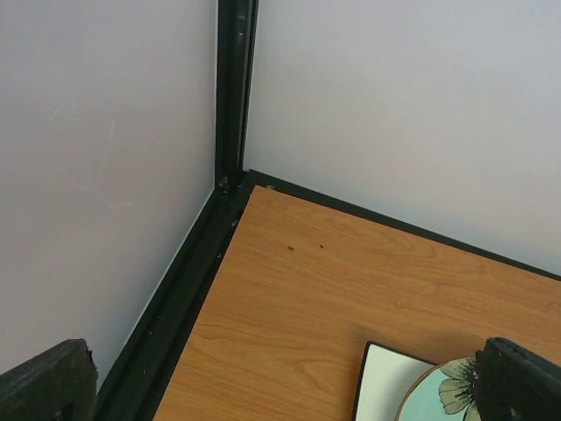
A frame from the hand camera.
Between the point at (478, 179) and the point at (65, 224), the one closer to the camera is the point at (65, 224).
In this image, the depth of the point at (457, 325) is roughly 438 millimeters.
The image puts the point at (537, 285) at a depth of 485 millimeters.
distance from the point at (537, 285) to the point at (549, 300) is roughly 20 millimeters
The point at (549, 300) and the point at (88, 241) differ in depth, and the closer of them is the point at (88, 241).
